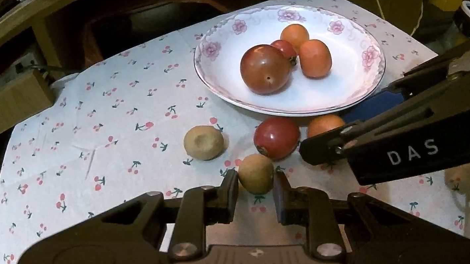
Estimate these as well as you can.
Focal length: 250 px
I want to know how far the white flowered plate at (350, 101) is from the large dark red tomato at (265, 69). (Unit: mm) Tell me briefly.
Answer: Looks like 72 mm.
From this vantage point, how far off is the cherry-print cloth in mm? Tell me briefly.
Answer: It's about 214 mm away.
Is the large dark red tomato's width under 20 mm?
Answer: No.
